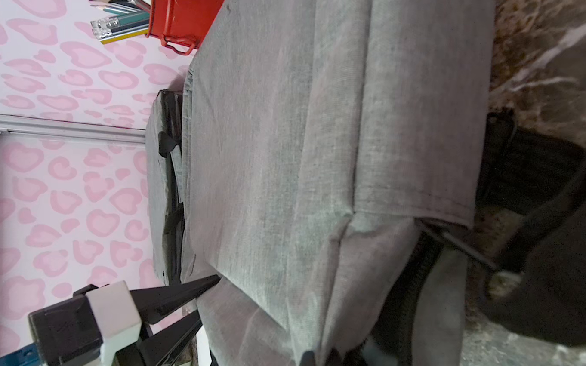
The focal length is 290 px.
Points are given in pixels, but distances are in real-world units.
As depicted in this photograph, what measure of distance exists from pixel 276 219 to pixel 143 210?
819 mm

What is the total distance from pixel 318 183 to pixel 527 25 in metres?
0.130

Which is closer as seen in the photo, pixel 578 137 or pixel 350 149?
pixel 350 149

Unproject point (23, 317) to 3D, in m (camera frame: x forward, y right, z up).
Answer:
(0.696, -0.611, -0.289)

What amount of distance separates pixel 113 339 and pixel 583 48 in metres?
0.315

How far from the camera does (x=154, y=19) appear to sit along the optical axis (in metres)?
0.362

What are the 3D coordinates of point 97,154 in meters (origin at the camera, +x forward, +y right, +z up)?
(0.850, -0.533, 0.069)

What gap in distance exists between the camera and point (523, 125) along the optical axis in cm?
13.5

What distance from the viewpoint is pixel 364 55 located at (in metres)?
0.101

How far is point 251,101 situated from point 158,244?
0.534 meters

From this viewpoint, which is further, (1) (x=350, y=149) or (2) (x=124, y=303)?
(2) (x=124, y=303)

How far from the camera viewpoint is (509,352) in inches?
5.32

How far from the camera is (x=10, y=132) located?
764 millimetres

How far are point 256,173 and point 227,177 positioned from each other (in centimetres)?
8.0

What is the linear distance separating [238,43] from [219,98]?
67 millimetres

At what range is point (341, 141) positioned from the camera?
0.320 feet

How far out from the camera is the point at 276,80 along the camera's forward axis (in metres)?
0.190

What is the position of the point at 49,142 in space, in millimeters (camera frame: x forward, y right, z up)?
(803, -620, 94)

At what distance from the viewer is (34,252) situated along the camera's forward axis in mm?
735

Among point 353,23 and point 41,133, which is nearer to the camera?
point 353,23

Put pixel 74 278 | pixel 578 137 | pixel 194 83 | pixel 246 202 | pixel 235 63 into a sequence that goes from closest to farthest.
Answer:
pixel 578 137
pixel 246 202
pixel 235 63
pixel 194 83
pixel 74 278

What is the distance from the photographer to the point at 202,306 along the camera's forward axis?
259 mm

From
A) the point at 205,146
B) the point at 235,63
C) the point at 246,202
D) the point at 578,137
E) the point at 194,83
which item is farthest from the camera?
the point at 194,83
